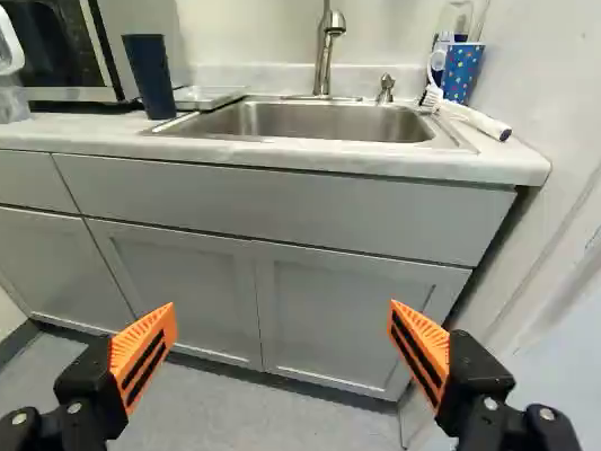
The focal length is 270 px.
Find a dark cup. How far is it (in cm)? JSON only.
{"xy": [151, 76], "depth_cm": 59.9}
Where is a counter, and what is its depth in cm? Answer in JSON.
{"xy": [67, 134], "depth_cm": 56.8}
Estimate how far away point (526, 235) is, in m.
0.42
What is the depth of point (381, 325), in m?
0.67
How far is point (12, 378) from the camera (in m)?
1.01
